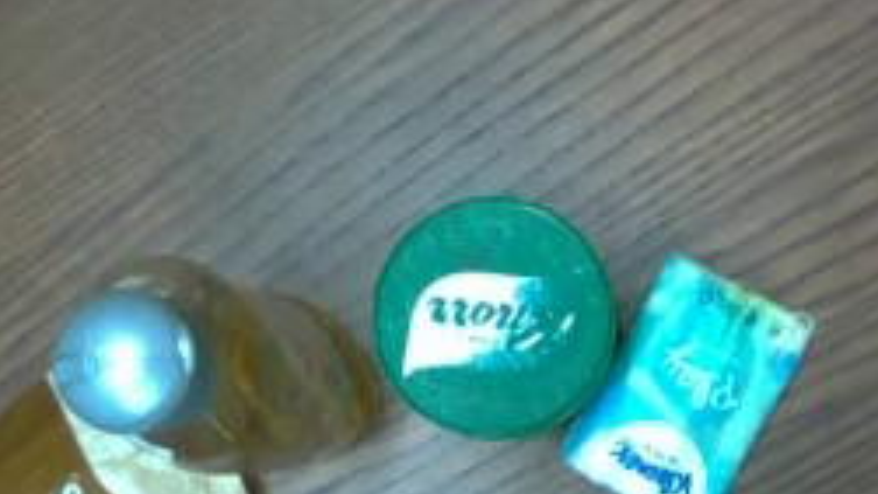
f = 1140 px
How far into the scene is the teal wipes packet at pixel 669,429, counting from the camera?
The teal wipes packet at pixel 669,429 sits about 35.1 cm away.
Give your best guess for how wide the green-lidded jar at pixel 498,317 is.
About 6.3 cm.
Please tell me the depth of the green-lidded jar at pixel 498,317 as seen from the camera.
It's about 29.9 cm away.
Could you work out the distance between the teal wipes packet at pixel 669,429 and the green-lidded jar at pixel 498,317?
I get 8.5 cm.
